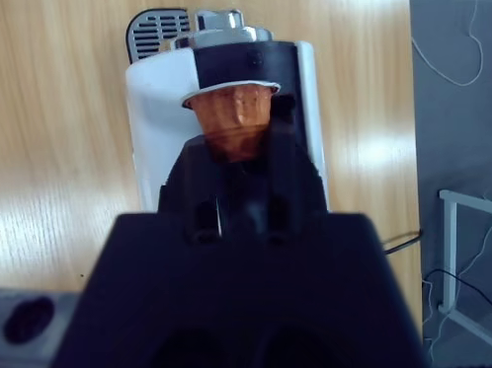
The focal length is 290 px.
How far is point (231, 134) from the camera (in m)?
0.105
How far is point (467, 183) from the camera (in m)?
1.705
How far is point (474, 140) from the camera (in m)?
1.691
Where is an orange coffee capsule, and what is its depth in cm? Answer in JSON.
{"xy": [234, 119], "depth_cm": 10.5}
